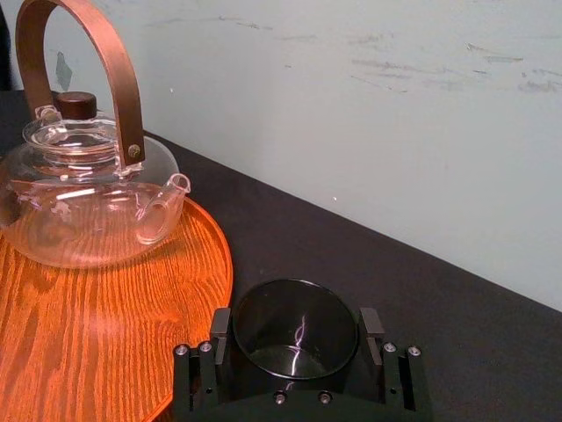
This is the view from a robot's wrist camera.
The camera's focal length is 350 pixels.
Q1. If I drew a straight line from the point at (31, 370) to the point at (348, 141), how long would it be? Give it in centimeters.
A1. 32.3 centimetres

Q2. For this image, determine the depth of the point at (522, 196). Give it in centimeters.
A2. 28.9 centimetres

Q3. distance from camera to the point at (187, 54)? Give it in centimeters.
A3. 46.9 centimetres

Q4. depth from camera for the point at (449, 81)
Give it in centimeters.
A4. 29.3 centimetres

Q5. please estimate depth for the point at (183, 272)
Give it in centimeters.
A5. 28.6 centimetres

